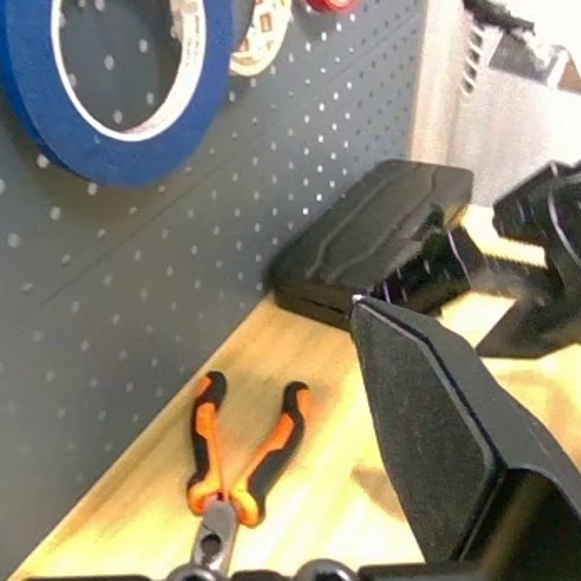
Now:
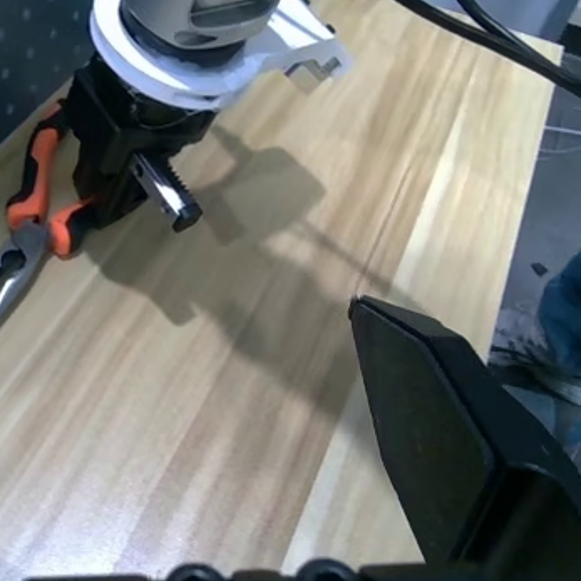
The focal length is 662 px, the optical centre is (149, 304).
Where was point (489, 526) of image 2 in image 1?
on the gripper
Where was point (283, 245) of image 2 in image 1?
hidden
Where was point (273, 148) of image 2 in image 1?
hidden
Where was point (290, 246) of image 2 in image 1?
hidden
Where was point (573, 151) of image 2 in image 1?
out of view
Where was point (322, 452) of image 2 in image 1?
out of view
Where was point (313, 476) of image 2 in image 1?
out of view
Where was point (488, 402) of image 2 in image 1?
on the gripper
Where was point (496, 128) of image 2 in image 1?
out of view
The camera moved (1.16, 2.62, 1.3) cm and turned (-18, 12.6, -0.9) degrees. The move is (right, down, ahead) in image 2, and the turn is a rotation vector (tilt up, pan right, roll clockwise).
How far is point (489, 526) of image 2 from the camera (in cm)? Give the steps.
Same point in image 1: it moves with the camera, so can't triangulate
Estimated depth ≈ 8.7 cm
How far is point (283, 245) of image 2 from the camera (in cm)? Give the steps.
Same point in image 1: hidden, so can't triangulate
Estimated depth ≈ 36.5 cm
